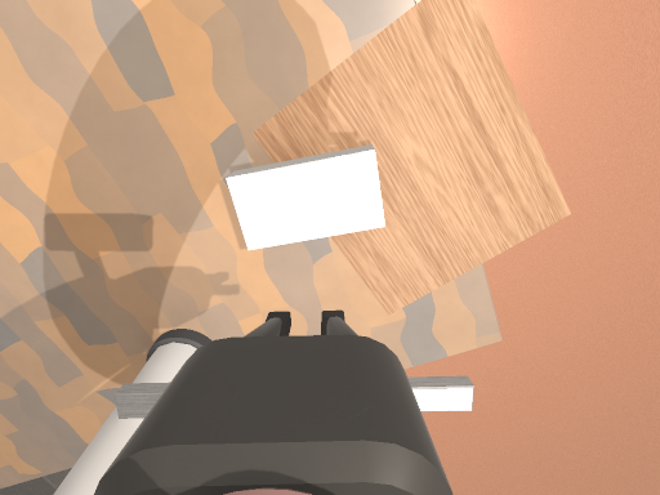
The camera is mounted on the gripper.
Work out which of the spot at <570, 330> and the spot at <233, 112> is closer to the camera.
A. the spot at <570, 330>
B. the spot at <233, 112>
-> B
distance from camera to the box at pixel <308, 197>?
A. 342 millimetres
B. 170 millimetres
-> A
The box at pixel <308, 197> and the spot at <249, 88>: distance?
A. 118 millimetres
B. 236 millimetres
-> A
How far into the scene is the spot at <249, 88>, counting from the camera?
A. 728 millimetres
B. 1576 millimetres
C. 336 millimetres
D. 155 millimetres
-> C
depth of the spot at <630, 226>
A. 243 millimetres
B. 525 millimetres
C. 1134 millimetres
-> C
